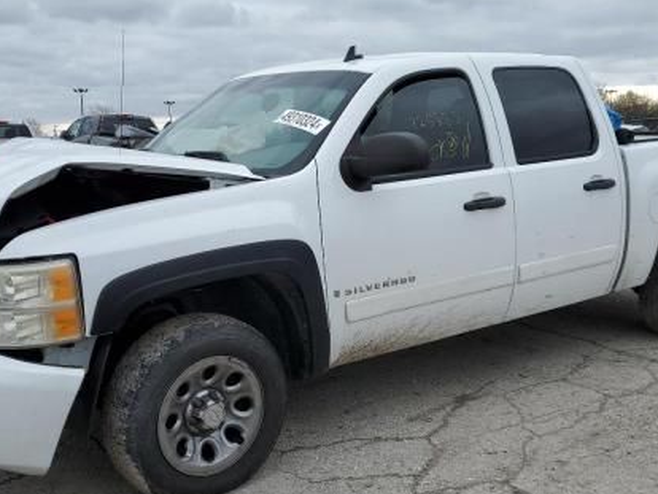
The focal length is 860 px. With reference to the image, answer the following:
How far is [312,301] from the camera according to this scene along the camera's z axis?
3.74 meters

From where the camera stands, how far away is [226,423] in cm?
356

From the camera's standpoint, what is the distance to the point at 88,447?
13.7 ft

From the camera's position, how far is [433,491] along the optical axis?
362 cm

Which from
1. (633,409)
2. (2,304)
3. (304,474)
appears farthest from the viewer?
(633,409)

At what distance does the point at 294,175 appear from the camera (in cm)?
373

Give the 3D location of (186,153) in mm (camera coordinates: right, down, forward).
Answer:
(-719, -474, 4355)

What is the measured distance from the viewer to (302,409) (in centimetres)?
467

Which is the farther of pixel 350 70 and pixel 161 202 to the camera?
pixel 350 70

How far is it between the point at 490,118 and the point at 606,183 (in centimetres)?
91

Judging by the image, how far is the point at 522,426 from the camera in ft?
14.2

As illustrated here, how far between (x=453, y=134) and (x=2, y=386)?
2503 mm

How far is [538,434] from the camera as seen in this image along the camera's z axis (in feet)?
13.8

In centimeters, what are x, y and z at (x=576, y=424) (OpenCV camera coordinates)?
(124, 89, 433)

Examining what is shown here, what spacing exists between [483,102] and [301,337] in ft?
5.43

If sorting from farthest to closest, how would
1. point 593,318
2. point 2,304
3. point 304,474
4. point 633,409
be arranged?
point 593,318, point 633,409, point 304,474, point 2,304

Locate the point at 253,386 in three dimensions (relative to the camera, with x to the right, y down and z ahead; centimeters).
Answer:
(-32, 58, 359)

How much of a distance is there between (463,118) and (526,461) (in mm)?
1752

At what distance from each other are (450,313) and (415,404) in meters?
0.65

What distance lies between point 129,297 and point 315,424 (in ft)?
5.15

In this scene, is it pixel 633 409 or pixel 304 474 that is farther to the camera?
pixel 633 409

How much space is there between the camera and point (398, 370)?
207 inches

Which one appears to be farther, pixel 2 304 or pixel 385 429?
pixel 385 429
